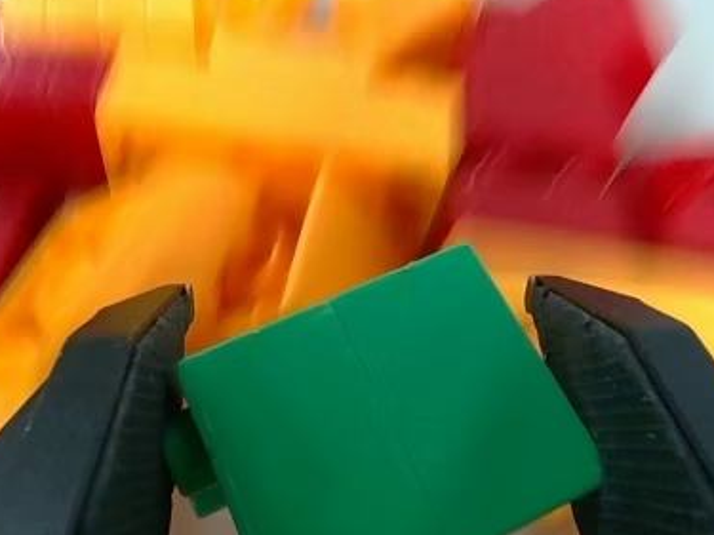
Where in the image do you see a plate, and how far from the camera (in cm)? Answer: I can't find the plate in this picture.
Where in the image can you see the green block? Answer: 376,438
